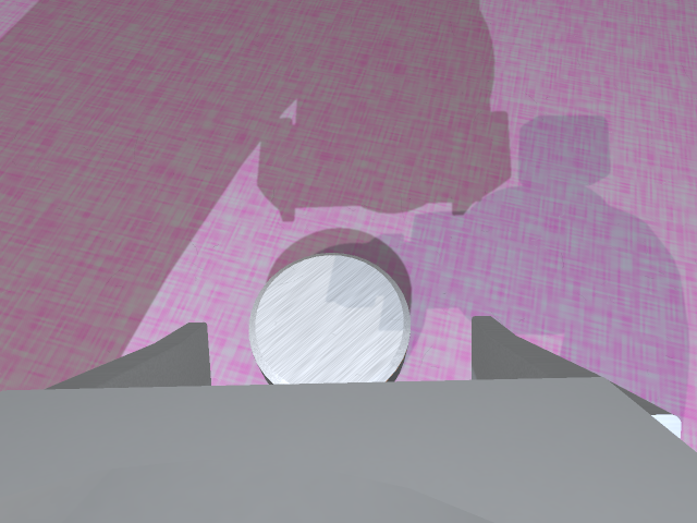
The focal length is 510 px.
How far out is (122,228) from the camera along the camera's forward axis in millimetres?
335

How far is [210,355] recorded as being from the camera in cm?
29.1

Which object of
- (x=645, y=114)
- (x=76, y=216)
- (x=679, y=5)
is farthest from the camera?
(x=679, y=5)

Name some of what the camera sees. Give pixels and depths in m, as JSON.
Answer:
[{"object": "can", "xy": [330, 323], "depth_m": 0.262}]

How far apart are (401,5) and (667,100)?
23.6cm

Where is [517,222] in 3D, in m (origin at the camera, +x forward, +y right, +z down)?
(0.333, 0.114, -0.026)

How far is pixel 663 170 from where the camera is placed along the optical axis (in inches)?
13.94

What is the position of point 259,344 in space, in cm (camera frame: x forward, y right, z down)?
(25.7, -4.5, 4.2)

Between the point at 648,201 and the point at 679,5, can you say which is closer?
the point at 648,201

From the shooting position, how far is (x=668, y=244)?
12.74 inches

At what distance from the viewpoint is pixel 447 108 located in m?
0.39

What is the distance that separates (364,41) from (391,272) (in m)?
0.22

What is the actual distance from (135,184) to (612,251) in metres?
0.32

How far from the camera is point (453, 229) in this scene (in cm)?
33.1

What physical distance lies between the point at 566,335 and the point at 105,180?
0.32 metres

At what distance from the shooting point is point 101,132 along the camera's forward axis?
37.7cm

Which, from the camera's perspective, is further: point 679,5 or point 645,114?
point 679,5

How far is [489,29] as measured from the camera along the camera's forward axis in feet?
1.42
